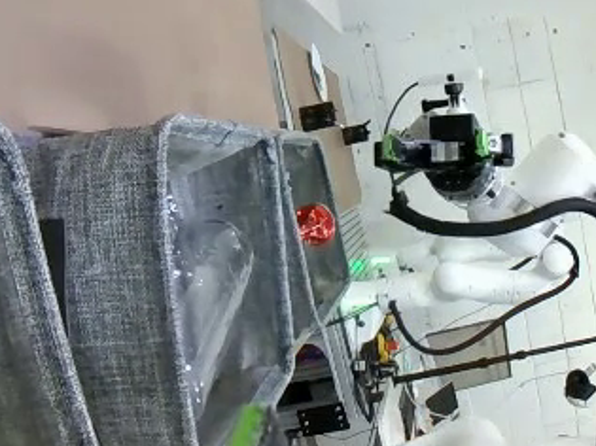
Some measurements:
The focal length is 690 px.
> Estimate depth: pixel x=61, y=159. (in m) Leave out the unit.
0.355
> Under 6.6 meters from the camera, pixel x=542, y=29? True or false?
True.
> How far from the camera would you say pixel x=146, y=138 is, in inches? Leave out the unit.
13.6
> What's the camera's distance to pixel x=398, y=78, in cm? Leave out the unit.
332.7
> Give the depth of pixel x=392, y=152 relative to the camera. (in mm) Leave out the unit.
750
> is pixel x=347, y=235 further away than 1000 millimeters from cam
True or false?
True.
